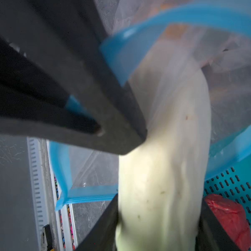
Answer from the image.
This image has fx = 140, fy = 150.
Guess how far point (24, 167) is from the lens.
Answer:
46.8 cm
How far away does point (70, 233) sit from the point where this was shot?
Answer:
38.3 cm
Does point (44, 180) or point (233, 176) sit farther from the camera?
Answer:
point (44, 180)
Which is farther out, point (91, 226) or point (180, 219)?
Answer:
point (91, 226)
